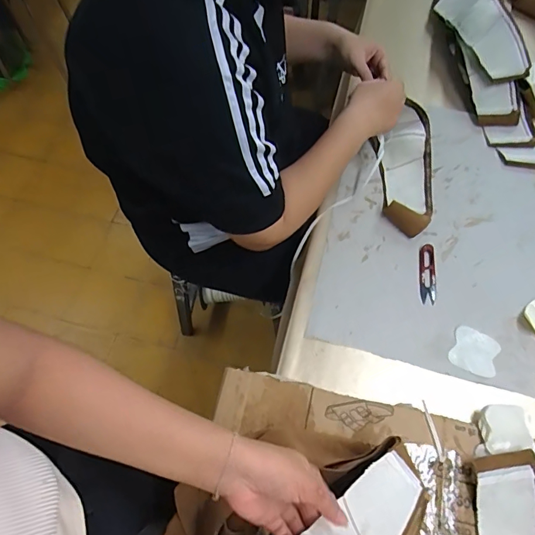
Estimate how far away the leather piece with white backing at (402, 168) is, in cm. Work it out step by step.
Edges: (406, 98), (409, 237)
True size ≈ 24.1 cm
Apparent size = √((409 − 406)² + (237 − 98)²) = 139 px
Focal length ≈ 430 px
Depth = focal length × true size ÷ apparent size = 430 × 24.1 ÷ 139 = 74.6 cm
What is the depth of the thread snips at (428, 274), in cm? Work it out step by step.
Edges: (426, 244), (426, 304)
True size ≈ 9.6 cm
Apparent size = 304 − 244 = 60 px
Depth = focal length × true size ÷ apparent size = 430 × 9.6 ÷ 60 = 68.8 cm
